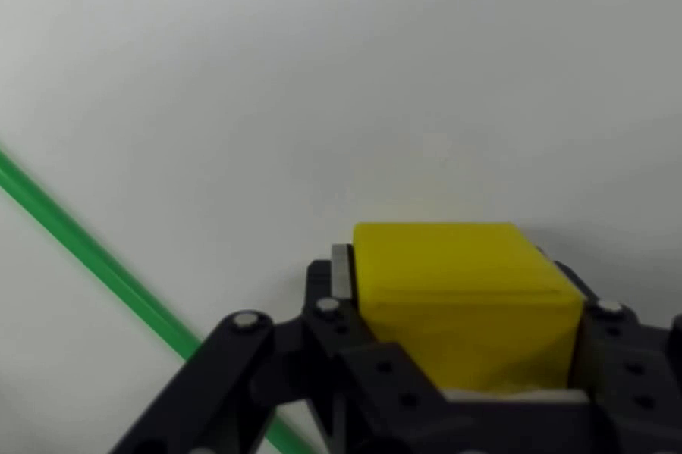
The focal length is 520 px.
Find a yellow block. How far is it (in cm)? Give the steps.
Location: (466, 333)
Edges: (359, 308), (583, 308)
Span in the image = 583 - 359 = 224 px
True span ≈ 5.3 cm
Depth = focal length · true span / span in the image = 520 · 5.3 / 224 = 12.3 cm
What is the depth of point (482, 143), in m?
0.178
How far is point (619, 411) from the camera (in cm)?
8.4
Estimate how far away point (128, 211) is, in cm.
18.7
